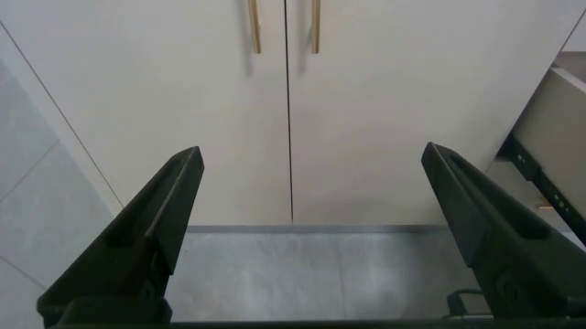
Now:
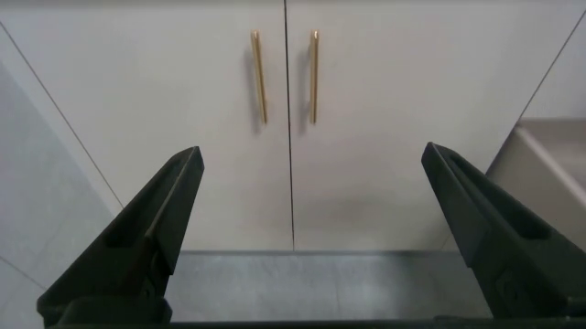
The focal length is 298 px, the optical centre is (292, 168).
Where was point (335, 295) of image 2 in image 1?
[338, 276]
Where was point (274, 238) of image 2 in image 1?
[270, 209]
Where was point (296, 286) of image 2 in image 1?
[295, 266]
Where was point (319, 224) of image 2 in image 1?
[320, 192]
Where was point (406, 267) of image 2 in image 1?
[416, 246]
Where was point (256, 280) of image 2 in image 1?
[251, 259]
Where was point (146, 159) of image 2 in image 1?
[123, 107]
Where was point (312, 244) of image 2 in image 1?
[313, 217]
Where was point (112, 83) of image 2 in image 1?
[76, 2]
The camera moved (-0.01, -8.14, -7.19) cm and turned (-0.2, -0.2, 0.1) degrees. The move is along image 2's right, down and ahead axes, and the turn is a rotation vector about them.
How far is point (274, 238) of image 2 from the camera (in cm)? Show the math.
Same point in image 1: (270, 209)
Lens distortion: small
Without the rotation = (270, 209) rotated by (0.2, 0.2, -0.1) degrees = (271, 208)
Parallax in y = 208 - 238 = -30 px
Pixels from centre = 208 - 168 = 40 px
Depth = (focal length * move down - pixels from centre * move ahead) / parallax = (298 * (-8.14) - 40 * (-7.19)) / (-30) = (-2425.72 - (-287.6)) / (-30) = -2138.12 / (-30) = 71.3 cm
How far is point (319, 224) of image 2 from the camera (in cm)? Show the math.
Same point in image 1: (320, 192)
Lens distortion: small
Without the rotation = (320, 192) rotated by (0.2, 0.2, -0.1) degrees = (321, 191)
Parallax in y = 191 - 224 = -33 px
Pixels from centre = 191 - 168 = 23 px
Depth = (focal length * move down - pixels from centre * move ahead) / parallax = (298 * (-8.14) - 23 * (-7.19)) / (-33) = (-2425.72 - (-165.37)) / (-33) = -2260.35 / (-33) = 68.5 cm
